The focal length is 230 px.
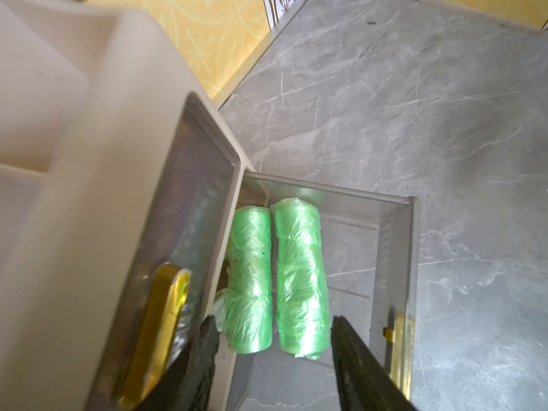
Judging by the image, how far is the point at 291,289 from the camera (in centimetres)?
17.2

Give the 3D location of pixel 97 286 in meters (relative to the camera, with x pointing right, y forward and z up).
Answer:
(-0.053, 0.068, -0.022)

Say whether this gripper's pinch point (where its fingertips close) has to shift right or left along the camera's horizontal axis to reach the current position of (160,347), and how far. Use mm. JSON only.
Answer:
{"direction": "left", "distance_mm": 43}

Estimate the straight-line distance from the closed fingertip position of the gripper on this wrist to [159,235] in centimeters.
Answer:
5.9

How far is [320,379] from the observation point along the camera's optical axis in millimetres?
254

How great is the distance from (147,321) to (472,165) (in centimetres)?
35.0

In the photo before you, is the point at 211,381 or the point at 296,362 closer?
the point at 211,381

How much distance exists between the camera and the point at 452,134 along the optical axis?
288mm

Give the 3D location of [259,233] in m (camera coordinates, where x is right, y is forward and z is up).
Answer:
(-0.012, 0.187, -0.021)

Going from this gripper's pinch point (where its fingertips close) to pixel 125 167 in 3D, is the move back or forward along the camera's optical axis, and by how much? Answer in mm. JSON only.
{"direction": "back", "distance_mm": 25}

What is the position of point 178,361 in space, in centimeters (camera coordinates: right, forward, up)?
(-2.9, 7.1, -4.4)

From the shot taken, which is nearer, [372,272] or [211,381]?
[211,381]

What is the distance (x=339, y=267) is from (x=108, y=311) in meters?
0.245

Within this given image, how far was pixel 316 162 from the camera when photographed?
1.034ft

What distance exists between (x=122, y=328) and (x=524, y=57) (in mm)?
484

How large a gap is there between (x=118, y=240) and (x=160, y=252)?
0.024 metres

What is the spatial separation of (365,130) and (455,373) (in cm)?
26.8

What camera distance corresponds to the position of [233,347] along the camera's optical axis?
0.171 m

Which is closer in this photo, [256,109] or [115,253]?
[115,253]

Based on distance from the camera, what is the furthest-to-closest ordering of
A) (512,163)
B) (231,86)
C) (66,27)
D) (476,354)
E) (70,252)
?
(231,86)
(512,163)
(476,354)
(66,27)
(70,252)

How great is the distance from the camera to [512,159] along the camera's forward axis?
10.57 inches

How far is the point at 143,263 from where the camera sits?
0.288 feet

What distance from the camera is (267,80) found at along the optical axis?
36.8 centimetres

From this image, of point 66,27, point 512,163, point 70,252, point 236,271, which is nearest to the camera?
point 70,252

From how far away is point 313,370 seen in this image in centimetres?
25.7

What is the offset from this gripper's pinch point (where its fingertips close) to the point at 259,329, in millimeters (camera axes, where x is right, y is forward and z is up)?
(-10, 69, -35)
